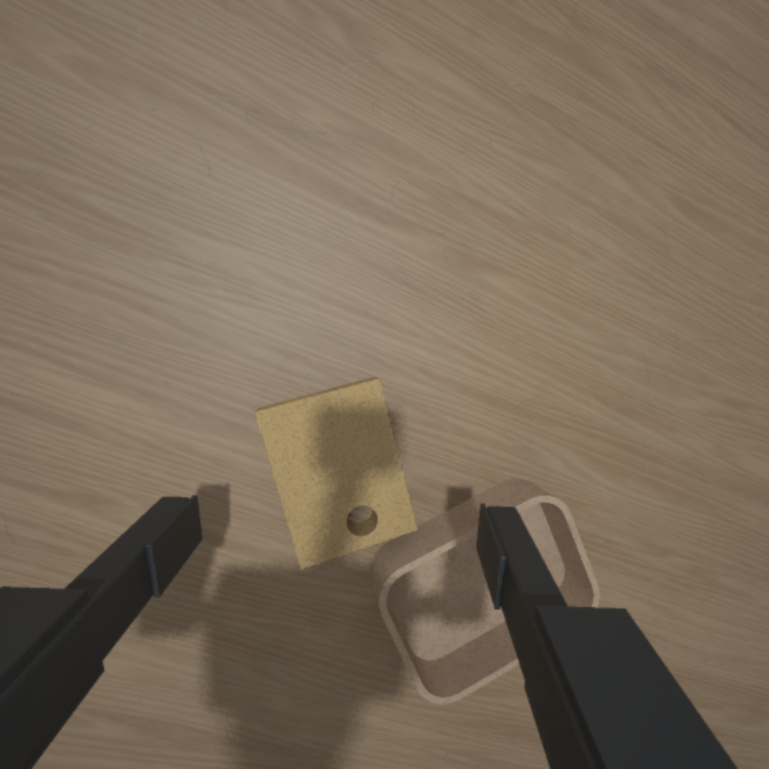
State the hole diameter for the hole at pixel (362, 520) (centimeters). about 1.5 cm
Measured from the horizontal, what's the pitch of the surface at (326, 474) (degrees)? about 0 degrees
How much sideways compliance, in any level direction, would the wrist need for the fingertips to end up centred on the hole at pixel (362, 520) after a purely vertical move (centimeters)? about 2.0 cm
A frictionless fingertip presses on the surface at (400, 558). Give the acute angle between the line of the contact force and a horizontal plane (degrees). about 1 degree
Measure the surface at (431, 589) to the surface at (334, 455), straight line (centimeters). about 9.3 cm
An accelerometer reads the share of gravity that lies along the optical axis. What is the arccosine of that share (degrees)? about 11 degrees
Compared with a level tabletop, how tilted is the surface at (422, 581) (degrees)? about 0 degrees
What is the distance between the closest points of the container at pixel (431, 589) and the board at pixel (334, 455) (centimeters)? about 0.6 cm
